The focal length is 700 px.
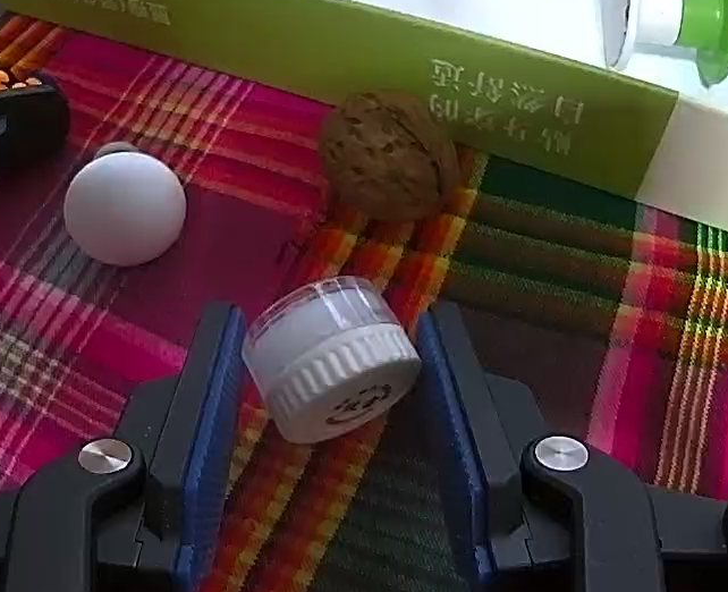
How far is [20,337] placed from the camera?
0.140 metres

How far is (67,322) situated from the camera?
0.464ft

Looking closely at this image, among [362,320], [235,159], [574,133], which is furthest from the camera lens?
[235,159]

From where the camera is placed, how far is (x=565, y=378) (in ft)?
0.429

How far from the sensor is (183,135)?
6.45 inches

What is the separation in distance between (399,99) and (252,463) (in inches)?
3.06

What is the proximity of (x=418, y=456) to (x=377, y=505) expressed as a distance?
12mm

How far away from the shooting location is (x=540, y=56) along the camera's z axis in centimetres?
12.3

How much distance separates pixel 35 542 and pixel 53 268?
0.095 meters

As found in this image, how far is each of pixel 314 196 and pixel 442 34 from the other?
4.6 centimetres

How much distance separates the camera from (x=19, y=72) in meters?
0.177

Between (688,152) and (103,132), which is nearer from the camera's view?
(688,152)

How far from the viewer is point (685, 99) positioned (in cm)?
11.7

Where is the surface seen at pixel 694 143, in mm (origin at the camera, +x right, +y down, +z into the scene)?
(66, -27, 124)

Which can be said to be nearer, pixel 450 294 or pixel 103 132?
pixel 450 294

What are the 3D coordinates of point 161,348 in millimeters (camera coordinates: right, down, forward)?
(-41, 12, 138)

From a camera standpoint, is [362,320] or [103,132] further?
[103,132]

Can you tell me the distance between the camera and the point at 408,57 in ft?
0.453

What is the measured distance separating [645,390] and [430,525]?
0.048 meters

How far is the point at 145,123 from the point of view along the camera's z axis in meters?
0.167

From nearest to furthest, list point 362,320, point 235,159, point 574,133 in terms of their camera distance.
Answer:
point 362,320, point 574,133, point 235,159

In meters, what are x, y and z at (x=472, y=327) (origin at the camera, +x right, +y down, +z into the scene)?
(0.021, 0.006, 0.137)

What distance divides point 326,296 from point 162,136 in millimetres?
76
